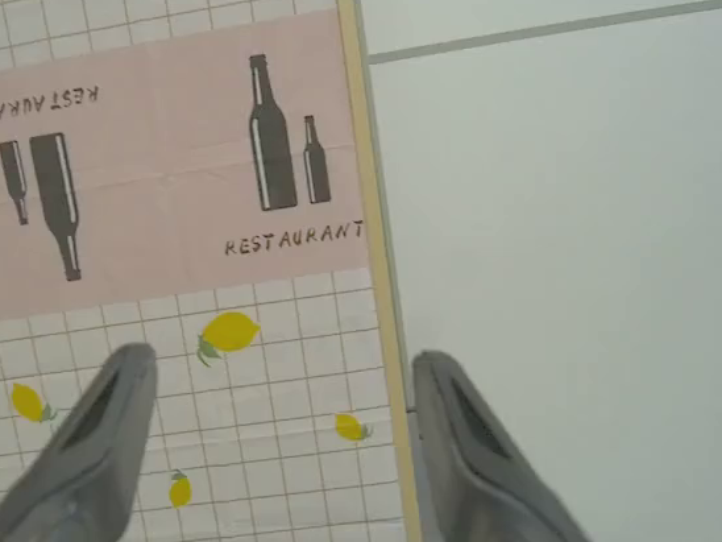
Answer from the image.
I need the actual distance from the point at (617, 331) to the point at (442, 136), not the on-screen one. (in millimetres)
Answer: That's roughly 395mm.
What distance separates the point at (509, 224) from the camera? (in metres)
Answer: Maybe 1.015m.
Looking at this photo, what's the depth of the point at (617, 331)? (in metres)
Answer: Maybe 1.043m.
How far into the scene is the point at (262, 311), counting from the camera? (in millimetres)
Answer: It's about 810mm away.
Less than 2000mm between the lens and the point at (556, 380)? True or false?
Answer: true
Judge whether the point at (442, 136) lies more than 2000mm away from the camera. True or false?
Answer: false
